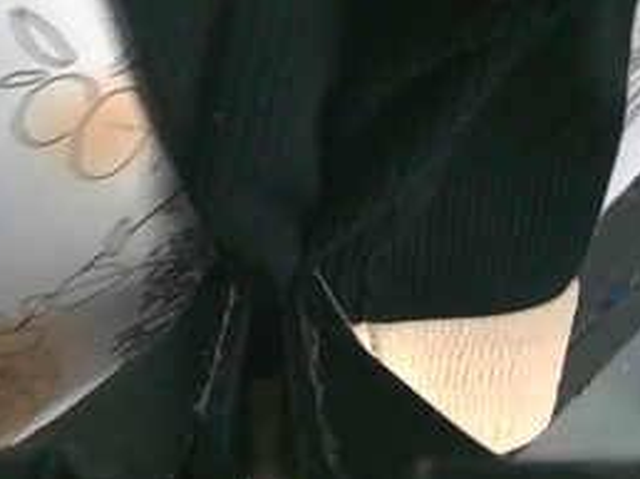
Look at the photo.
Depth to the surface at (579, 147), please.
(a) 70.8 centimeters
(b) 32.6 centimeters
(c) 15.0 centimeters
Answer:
(c) 15.0 centimeters
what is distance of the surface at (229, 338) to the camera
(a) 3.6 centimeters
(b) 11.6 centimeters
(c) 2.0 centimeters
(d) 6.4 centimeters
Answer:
(b) 11.6 centimeters
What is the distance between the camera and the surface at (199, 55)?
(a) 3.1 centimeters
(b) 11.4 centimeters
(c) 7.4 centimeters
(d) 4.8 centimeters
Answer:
(b) 11.4 centimeters
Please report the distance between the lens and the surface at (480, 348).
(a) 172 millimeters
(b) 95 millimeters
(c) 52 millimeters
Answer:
(a) 172 millimeters
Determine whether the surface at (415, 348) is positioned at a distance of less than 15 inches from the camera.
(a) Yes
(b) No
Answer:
(a) Yes
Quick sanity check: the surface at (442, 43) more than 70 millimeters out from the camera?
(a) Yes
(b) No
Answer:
(a) Yes
